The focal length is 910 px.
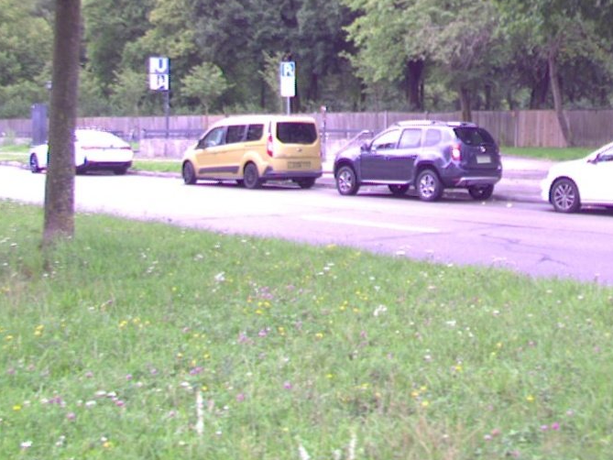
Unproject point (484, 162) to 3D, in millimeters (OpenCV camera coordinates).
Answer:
(3648, -1299, 18770)

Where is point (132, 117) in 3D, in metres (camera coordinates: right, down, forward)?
(-12.99, -8.49, 74.10)

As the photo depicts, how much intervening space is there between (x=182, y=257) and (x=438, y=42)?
26119 mm

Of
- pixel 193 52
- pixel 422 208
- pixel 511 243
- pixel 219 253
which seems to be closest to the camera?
pixel 219 253

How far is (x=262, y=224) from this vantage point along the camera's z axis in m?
15.2

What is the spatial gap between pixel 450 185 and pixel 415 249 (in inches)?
290

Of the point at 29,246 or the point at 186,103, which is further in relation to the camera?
the point at 186,103

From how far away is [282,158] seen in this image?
23222 millimetres

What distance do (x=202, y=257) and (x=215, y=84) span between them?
164ft

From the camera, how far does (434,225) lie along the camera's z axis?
14689 millimetres

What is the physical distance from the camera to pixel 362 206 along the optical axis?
19.6m

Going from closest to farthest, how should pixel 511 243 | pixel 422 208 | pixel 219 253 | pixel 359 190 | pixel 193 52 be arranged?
pixel 219 253, pixel 511 243, pixel 422 208, pixel 359 190, pixel 193 52

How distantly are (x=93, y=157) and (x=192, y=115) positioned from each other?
4101 cm

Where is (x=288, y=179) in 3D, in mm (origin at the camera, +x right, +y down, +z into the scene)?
(-403, -1220, 23245)

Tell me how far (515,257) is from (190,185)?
641 inches

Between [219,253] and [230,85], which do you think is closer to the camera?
[219,253]

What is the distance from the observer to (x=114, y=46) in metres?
81.7

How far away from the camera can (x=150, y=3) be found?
78494mm

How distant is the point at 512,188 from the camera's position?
22.8m

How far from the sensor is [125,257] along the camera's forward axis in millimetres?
8858

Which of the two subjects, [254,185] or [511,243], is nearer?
[511,243]

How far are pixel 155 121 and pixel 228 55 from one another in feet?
33.2

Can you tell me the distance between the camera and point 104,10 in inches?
3142
